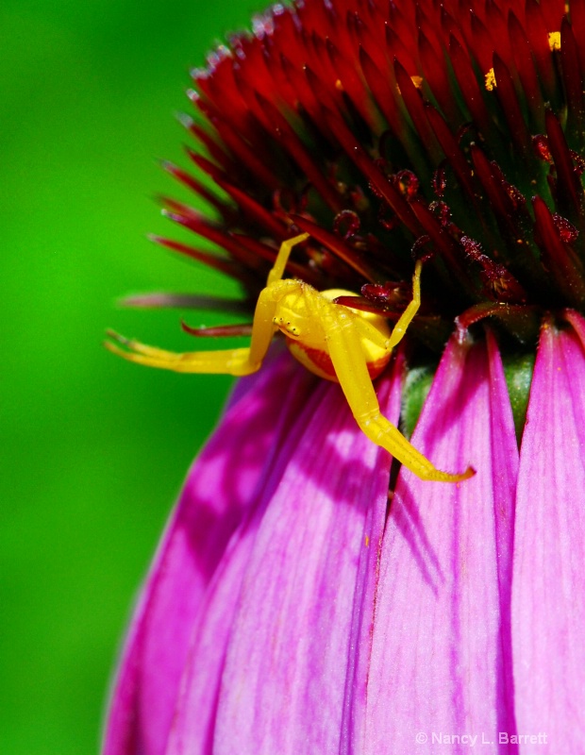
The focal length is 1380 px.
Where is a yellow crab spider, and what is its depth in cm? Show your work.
Pixel: (315, 349)
Edges: (111, 332), (474, 471)
Apparent size = √((474 - 111)² + (471 - 332)²) = 389 px
True size ≈ 1.8 cm
Distance = focal length · true size / apparent size = 1380 · 1.8 / 389 = 6.4 cm
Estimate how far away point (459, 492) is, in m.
0.060
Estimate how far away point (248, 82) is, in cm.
7.5
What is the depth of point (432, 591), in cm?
5.8
